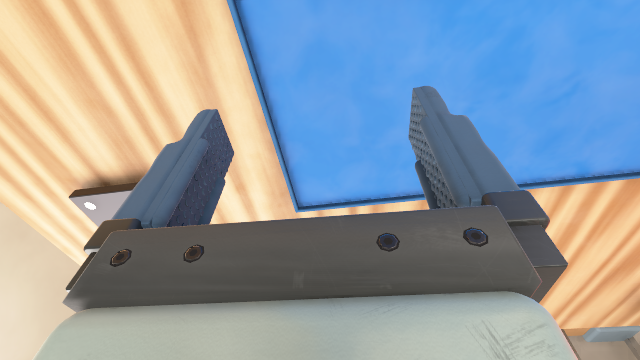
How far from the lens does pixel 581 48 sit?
23.2 cm

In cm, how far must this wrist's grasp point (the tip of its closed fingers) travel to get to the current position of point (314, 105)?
12.5

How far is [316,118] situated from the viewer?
0.278 meters

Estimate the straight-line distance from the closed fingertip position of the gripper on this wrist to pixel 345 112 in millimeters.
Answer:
130

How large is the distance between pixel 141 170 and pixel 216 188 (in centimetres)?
25.6

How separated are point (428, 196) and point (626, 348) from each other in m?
2.063

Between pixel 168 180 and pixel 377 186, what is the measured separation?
258mm

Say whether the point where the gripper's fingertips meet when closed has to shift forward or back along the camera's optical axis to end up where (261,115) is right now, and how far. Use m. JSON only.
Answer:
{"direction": "forward", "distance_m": 0.136}

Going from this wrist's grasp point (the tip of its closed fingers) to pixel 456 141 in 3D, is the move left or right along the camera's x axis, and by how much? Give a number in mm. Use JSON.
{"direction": "right", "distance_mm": 49}

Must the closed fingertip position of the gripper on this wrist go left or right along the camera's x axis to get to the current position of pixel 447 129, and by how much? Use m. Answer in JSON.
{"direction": "right", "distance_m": 0.049}

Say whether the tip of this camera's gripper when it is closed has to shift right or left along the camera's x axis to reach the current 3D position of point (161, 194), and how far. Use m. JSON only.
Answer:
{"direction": "left", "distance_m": 0.052}

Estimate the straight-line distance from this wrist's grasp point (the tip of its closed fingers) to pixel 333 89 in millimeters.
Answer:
120

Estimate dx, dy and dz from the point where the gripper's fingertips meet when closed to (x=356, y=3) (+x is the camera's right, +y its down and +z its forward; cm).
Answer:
(2.9, -10.1, 6.4)

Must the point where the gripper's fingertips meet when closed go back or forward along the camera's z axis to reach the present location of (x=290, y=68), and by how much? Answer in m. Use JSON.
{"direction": "forward", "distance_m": 0.097}

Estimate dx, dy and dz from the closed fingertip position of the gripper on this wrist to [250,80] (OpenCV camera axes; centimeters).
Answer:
(-6.0, -6.0, 11.3)

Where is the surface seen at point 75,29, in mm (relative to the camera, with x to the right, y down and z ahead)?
(-199, -123, 238)

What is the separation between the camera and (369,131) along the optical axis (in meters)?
0.286

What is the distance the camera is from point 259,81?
0.252m

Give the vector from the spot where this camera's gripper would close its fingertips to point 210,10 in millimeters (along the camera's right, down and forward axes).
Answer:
(-83, -103, 77)

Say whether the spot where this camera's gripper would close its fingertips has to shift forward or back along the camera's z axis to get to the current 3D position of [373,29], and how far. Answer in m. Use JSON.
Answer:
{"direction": "forward", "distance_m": 0.076}
